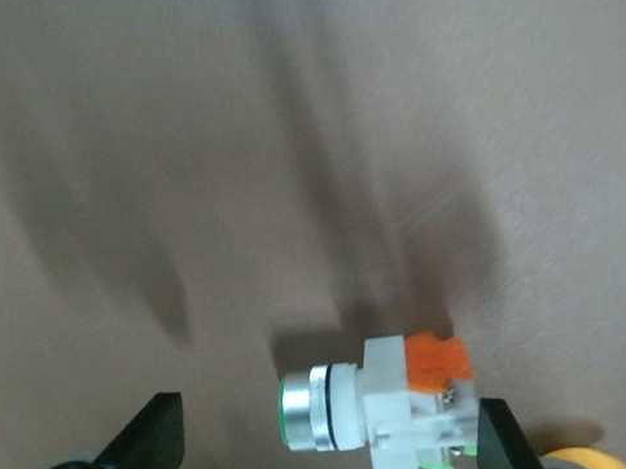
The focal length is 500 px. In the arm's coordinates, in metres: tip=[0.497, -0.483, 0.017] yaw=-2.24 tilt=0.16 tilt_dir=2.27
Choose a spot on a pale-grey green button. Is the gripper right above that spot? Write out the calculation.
Pale-grey green button: at (377, 404)
Where the gripper would land: (331, 428)
Error right in the image ≈ 0.015 m
Error up in the image ≈ 0.017 m
Image right, in the arm's axes = (cos(yaw), sin(yaw)) = (cos(-2.24), sin(-2.24)) = (-0.620, -0.784)
Image up, in the arm's axes = (-sin(yaw), cos(yaw)) = (0.784, -0.620)
Move = error right · image right + error up · image up = 0.015 · (-0.620, -0.784) + 0.017 · (0.784, -0.620) = (0.004, -0.022) m
New position = tip + move = (0.497, -0.483) + (0.004, -0.022) = (0.501, -0.505) m
Distance to move = √(0.004² + (-0.022)²) = 0.022 m
Lined up (within 0.02 m)? 0.022 ≥ 0.02, so no
